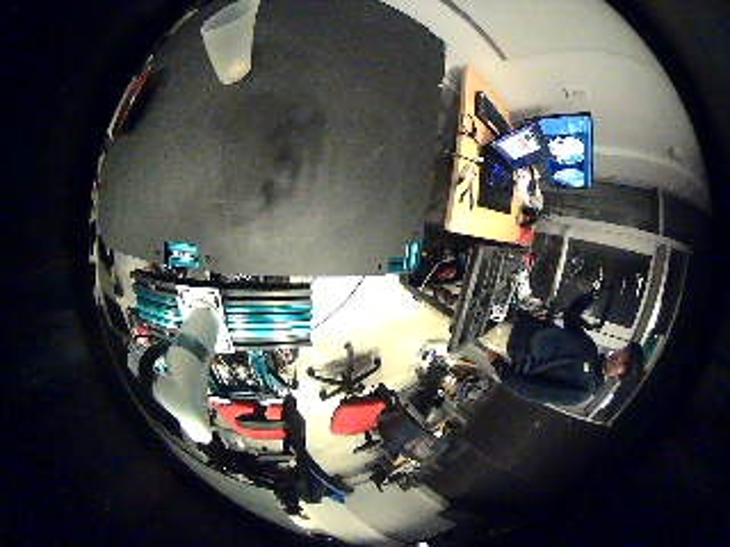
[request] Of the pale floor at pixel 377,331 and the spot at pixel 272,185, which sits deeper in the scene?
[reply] the pale floor at pixel 377,331
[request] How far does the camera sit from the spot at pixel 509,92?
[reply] 68.9 centimetres
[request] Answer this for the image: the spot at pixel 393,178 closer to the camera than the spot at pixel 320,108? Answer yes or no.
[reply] no
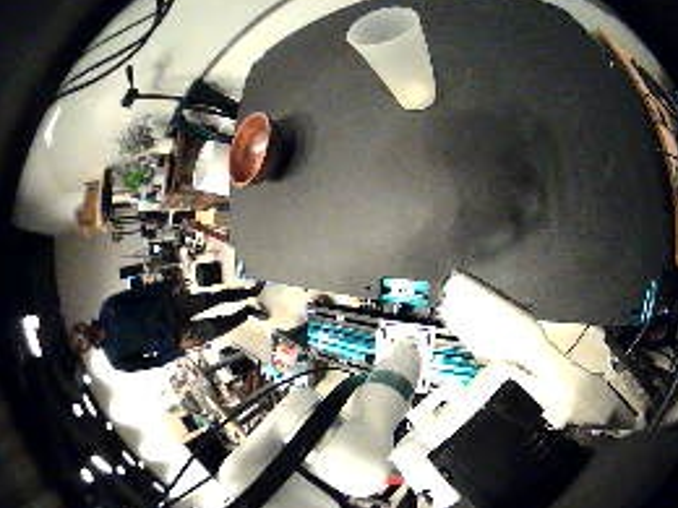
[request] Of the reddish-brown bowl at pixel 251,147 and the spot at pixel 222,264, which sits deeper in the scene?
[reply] the spot at pixel 222,264
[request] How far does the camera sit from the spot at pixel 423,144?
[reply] 30.0 centimetres
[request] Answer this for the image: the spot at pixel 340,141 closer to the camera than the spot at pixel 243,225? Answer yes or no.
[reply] yes
